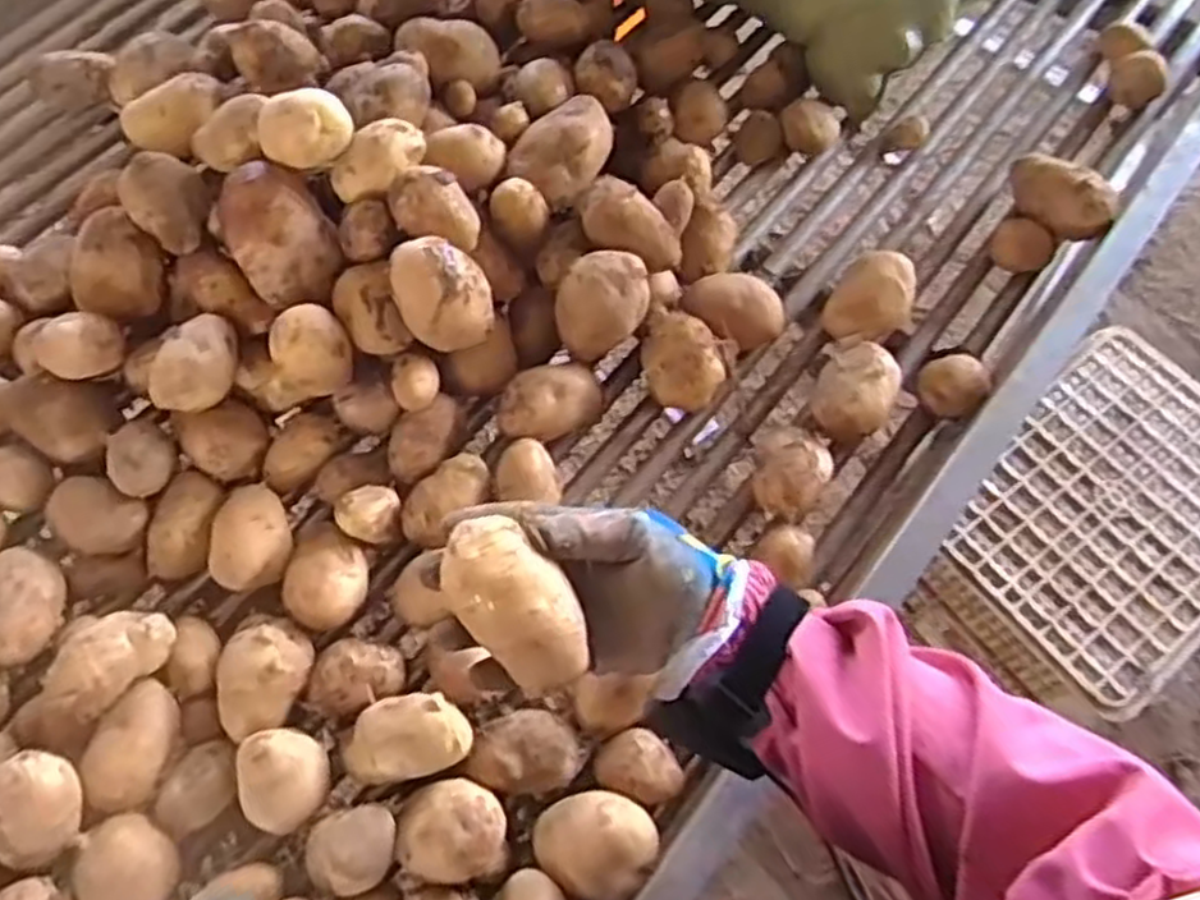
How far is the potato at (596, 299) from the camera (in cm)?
70.0
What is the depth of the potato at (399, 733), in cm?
57.3
